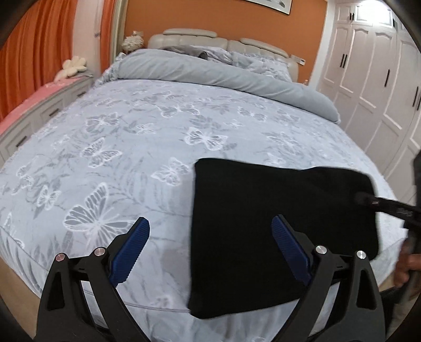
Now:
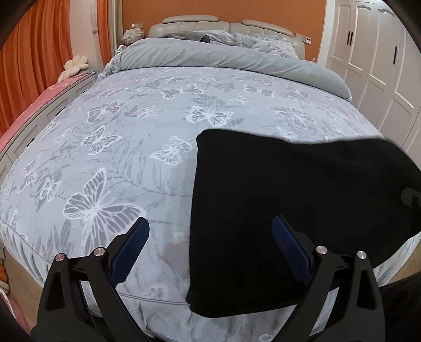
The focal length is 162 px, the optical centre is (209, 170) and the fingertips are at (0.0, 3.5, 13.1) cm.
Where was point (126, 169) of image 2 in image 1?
[128, 186]
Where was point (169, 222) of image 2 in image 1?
[171, 239]
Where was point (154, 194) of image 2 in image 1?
[156, 213]
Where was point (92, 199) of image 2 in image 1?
[95, 213]
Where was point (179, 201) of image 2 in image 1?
[179, 220]
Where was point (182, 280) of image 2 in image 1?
[185, 291]
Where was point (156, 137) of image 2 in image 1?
[155, 157]
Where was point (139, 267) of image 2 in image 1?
[145, 279]
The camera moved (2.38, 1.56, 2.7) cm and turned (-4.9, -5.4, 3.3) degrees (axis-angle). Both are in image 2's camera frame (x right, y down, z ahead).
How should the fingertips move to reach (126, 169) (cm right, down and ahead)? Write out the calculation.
Same point in image 1: (128, 186)
Lens distortion: small
Corrected for the turn = (128, 186) rotated by (4.9, 5.4, -3.3) degrees = (147, 176)
Disparity in x = 147 - 126 = 21 px
Pixels from centre = 147 - 209 = -62 px
Depth = (focal length * move right - pixels from centre * move ahead) / disparity = (162 * 2.38 - (-62) * 2.7) / 21 = (385.56 - (-167.4)) / 21 = 552.96 / 21 = 26.3 cm
Right of the camera ~ -14.9 cm
Down from the camera ~ -0.3 cm
From the fingertips = (right, down, depth) - fingertips = (-14.9, -0.3, 26.3) - (0.0, 3.5, 13.1) = (-14.9, -3.8, 13.2) cm
Between the fingers? no
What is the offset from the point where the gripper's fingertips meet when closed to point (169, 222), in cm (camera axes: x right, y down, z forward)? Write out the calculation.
Same point in image 1: (171, 239)
Lens distortion: small
Corrected for the turn = (171, 239) rotated by (4.9, 5.4, -3.3) degrees = (191, 224)
Disparity in x = 191 - 169 = 22 px
Pixels from centre = 191 - 209 = -18 px
Depth = (focal length * move right - pixels from centre * move ahead) / disparity = (162 * 2.38 - (-18) * 2.7) / 22 = (385.56 - (-48.6)) / 22 = 434.16 / 22 = 19.7 cm
Right of the camera ~ -5.2 cm
Down from the camera ~ 6.7 cm
From the fingertips = (right, down, depth) - fingertips = (-5.2, 6.7, 19.7) - (0.0, 3.5, 13.1) = (-5.2, 3.2, 6.6) cm
Between the fingers? no
